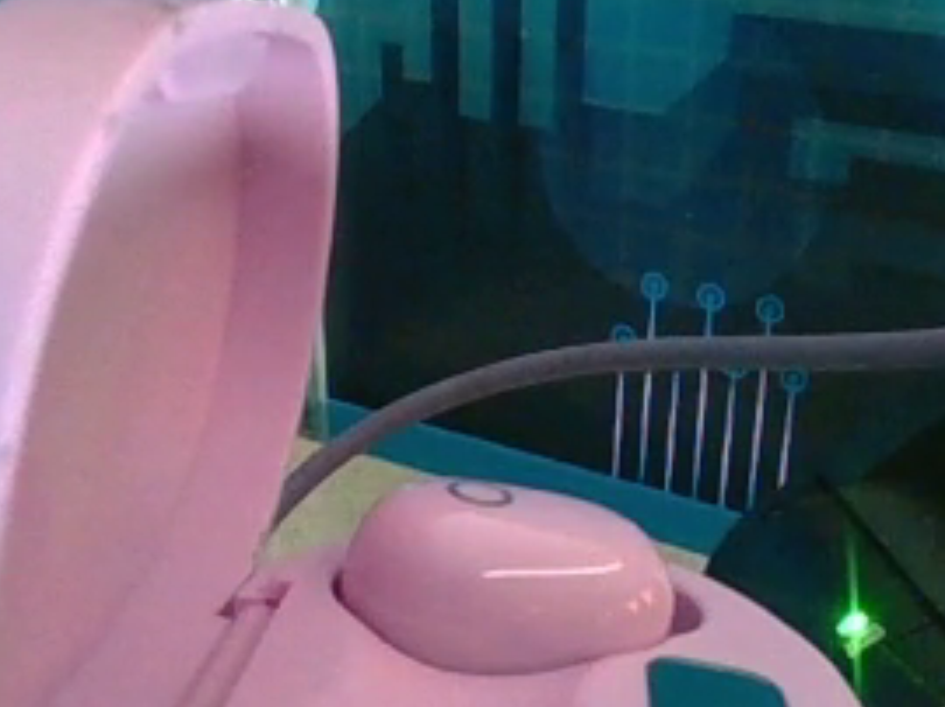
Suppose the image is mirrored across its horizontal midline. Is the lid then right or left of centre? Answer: left
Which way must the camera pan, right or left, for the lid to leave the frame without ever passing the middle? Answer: right
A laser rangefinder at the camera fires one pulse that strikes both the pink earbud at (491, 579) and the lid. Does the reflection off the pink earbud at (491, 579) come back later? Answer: yes
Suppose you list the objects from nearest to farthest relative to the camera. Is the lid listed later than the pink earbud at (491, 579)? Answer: no
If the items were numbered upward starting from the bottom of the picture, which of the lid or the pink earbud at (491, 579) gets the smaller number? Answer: the pink earbud
